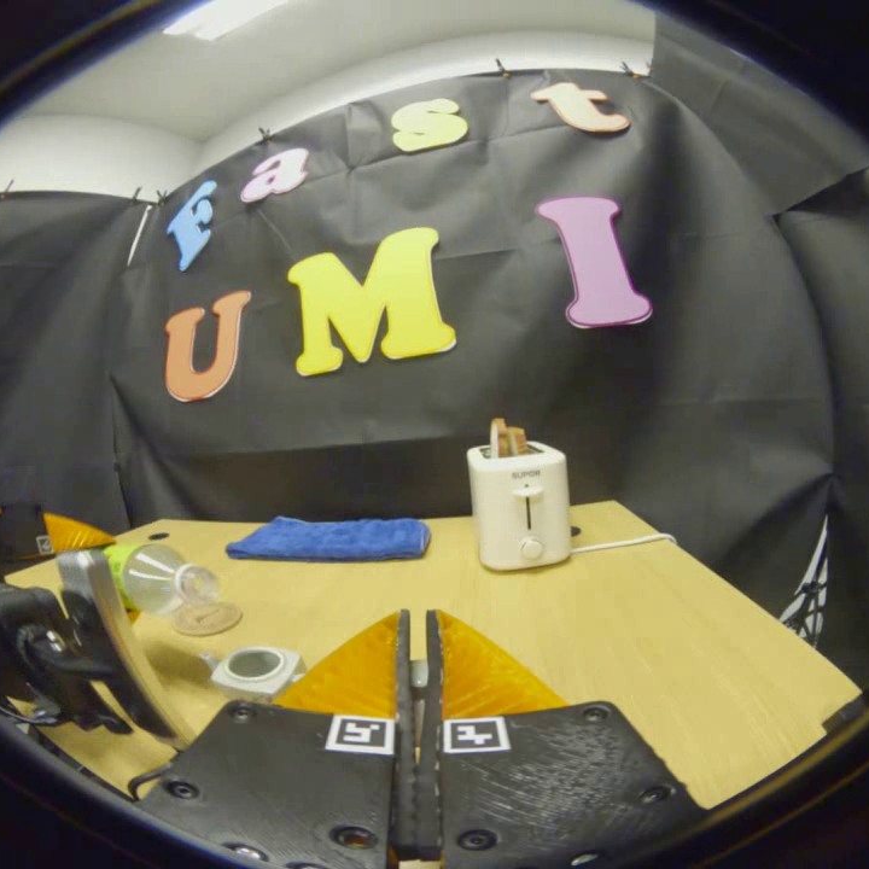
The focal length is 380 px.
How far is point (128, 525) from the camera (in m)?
0.97
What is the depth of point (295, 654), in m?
0.23
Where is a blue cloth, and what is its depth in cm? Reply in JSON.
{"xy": [365, 538], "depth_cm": 60.3}
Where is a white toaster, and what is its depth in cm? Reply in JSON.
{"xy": [520, 499], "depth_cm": 45.0}
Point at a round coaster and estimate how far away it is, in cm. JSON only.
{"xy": [204, 619], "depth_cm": 36.1}
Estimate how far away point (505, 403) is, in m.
0.66
